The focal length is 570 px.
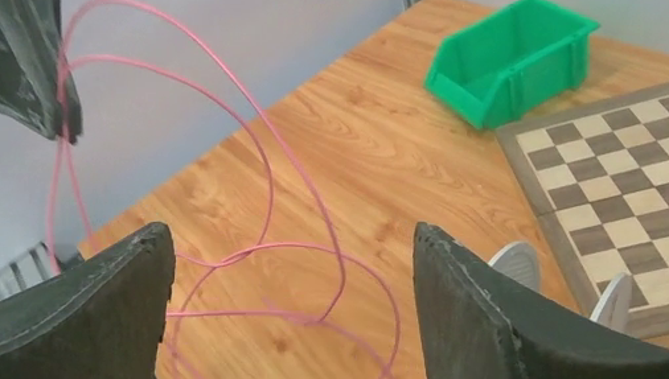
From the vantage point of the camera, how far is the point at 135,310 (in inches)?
4.65

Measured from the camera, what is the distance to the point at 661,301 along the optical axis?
1.568ft

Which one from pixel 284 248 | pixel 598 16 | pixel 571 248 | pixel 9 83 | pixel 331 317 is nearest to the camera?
pixel 9 83

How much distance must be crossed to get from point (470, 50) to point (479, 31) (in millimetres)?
28

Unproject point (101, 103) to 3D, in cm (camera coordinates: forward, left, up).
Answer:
(73.7, 31.1, 11.4)

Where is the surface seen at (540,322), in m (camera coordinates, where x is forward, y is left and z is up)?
(0.082, -0.029, -0.019)

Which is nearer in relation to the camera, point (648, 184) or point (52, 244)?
point (648, 184)

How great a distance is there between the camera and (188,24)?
0.765 meters

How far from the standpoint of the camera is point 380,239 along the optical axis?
63.2 centimetres

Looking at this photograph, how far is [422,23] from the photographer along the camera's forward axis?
917 millimetres

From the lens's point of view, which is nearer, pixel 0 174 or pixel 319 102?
pixel 0 174

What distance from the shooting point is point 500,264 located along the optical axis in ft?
1.168

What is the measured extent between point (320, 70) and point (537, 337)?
2.925 feet

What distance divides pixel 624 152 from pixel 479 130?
0.512 ft

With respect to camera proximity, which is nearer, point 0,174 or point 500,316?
point 500,316

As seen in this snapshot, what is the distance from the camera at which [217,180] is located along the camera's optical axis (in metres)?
0.777

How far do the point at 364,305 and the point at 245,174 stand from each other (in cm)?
28.1

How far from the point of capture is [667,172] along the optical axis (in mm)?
564

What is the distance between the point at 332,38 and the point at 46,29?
0.774 metres

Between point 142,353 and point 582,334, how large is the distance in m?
0.089

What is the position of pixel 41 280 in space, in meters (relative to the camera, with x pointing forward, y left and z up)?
(0.727, 0.384, -0.119)

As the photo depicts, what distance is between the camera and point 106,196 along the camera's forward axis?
2.623 feet

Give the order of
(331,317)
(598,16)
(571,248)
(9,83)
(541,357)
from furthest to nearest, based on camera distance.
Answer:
(598,16) > (331,317) > (571,248) > (9,83) > (541,357)
